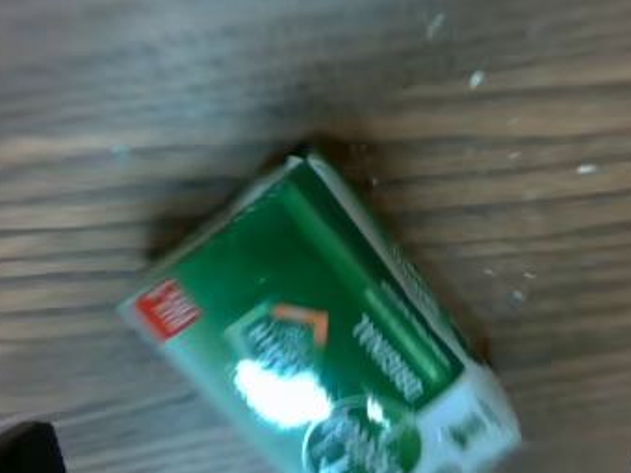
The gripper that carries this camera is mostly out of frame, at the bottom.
Exercise: find the lateral displacement from the fingertips to the green soap packet near column 288, row 308. A rough figure will do. Use a full sentence. Answer: Centering the tool tip on the green soap packet near column 288, row 308 calls for a sideways translation of 11 millimeters left.
Please tell me the depth of the green soap packet near column 288, row 308 as seen from the camera. A rough figure will do. Use a full sentence. Answer: The distance from the camera to the green soap packet near column 288, row 308 is 128 millimeters.
